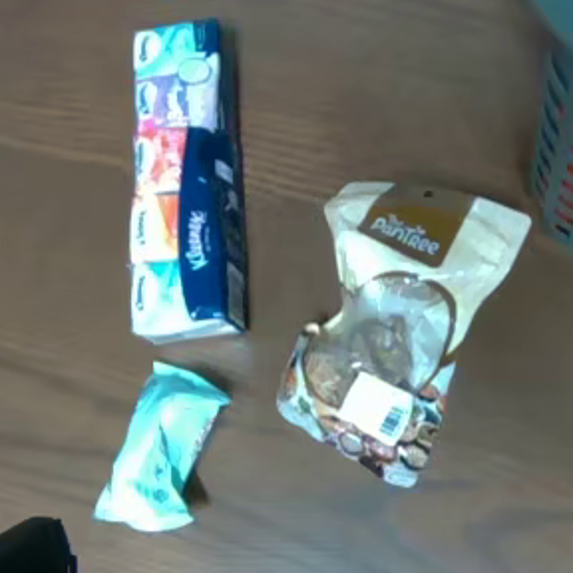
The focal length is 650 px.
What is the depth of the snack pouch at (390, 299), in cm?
48.0
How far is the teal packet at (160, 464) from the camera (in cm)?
46.4
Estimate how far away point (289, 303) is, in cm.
52.0
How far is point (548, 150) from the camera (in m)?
0.38
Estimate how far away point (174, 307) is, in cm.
46.8
